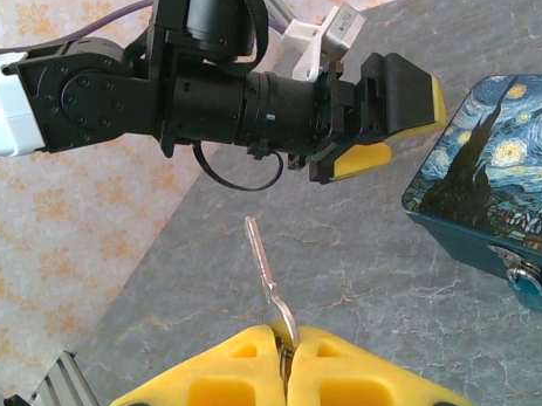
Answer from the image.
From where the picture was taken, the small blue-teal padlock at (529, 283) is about 27.4 cm away.
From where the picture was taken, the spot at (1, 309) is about 70.7 cm away.
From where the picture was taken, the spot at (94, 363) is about 67.0 cm away.
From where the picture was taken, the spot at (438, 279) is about 36.0 cm away.
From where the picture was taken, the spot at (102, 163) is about 76.4 cm away.
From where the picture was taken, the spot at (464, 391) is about 29.9 cm away.
